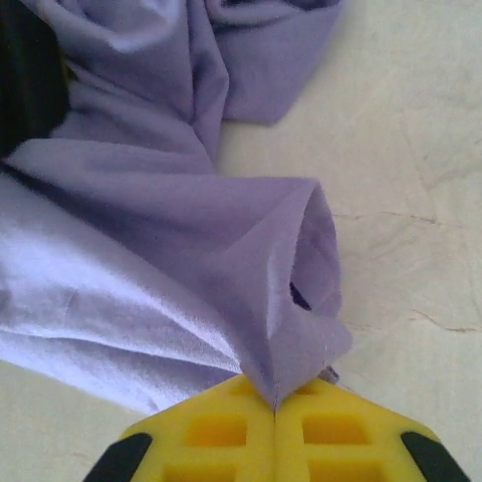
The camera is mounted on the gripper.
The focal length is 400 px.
the lavender fabric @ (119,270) alignment move from the tool axis: 1.9 inches to the left and 0.4 inches up
forward distance from the fingertips along the gripper's axis to the lavender fabric: 1.6 inches
